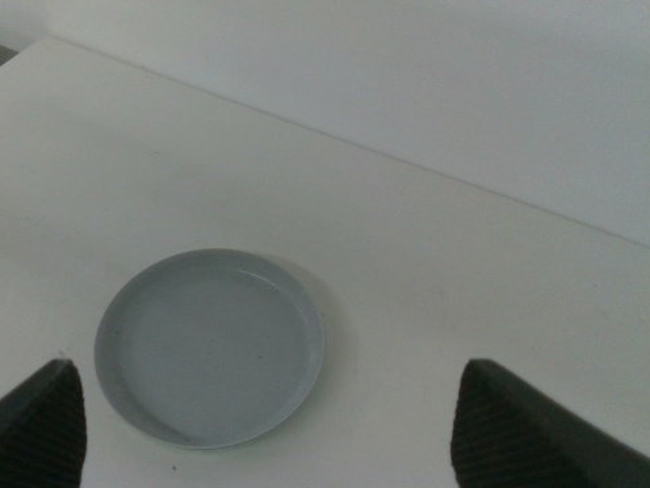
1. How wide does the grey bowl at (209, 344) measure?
18.9 centimetres
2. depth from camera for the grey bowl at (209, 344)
51.5 centimetres
